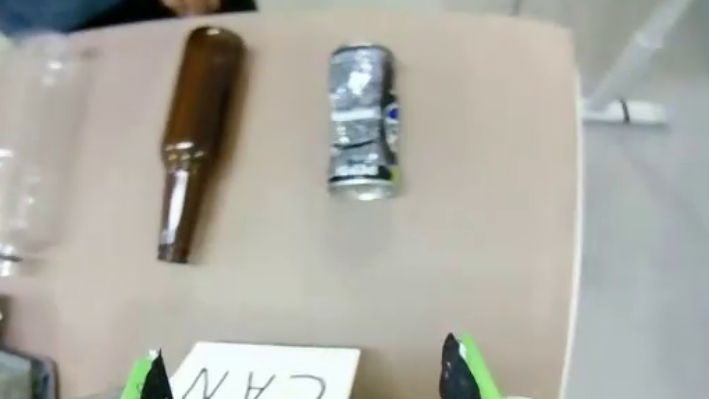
What's the depth of the blue can at 363,123 in this frame? Report lengths in mm. Number only.
Answer:
348
What's the physical length of the blue can at 363,123? Report lengths in mm. Number only.
Answer:
117
